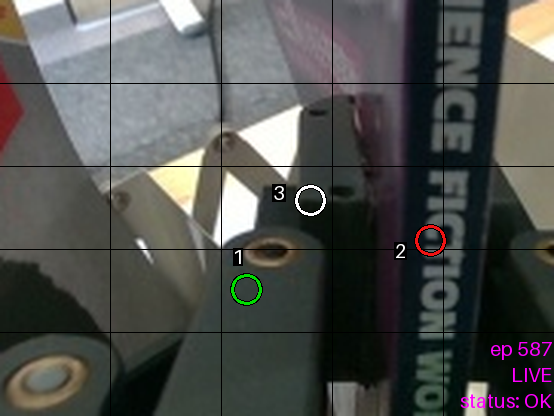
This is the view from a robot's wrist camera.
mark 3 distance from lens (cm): 8.5
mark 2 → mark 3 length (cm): 2.7
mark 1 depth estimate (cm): 7.2
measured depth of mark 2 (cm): 6.0
